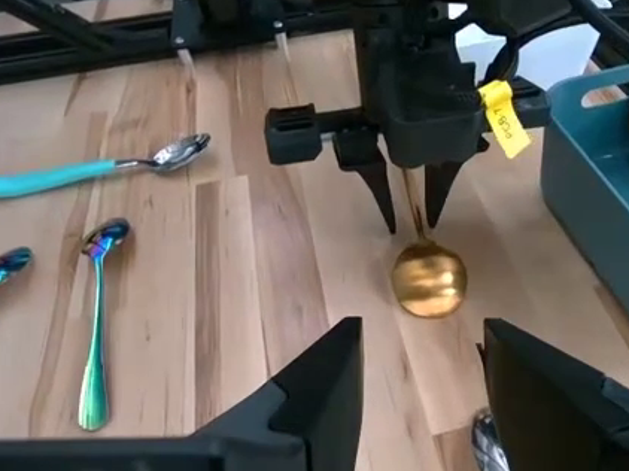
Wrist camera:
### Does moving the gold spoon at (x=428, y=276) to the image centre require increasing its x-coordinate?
no

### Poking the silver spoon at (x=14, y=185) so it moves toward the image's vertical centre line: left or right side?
left

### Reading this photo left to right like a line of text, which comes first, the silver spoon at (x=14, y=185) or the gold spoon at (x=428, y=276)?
the silver spoon

